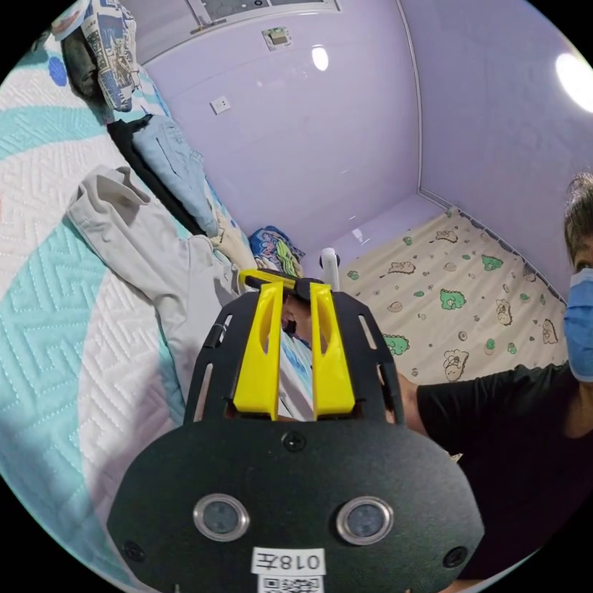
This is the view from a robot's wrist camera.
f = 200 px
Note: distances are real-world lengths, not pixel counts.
Point column 165, row 184 and point column 472, row 345 sit about 2.01 m from each other.
Between point column 351, row 291 and point column 227, row 204, the one more in the foreground is point column 227, row 204.
The 3D distance between point column 373, row 449 and point column 419, row 298 comes to 1.85 m.
The distance from point column 351, row 291 to point column 227, row 204 is 1.32 m.
From where the picture was taken, point column 373, row 449 is about 0.05 m away.
Looking at point column 165, row 184 and point column 324, row 128, the one further back is point column 324, row 128.
